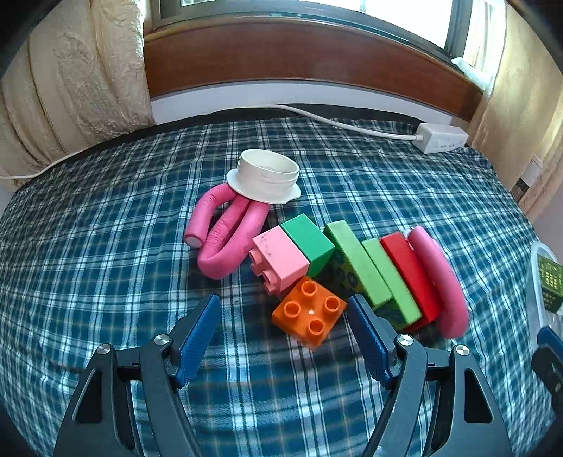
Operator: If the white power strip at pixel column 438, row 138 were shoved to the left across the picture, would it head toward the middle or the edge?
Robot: the middle
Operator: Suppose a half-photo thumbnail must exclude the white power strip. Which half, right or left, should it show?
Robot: left
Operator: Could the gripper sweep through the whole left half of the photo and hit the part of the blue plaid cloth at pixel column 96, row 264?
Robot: yes
